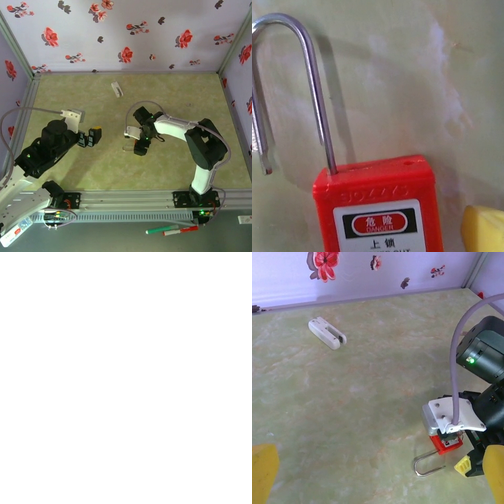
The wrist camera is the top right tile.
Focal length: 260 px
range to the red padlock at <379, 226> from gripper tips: 14 millimeters
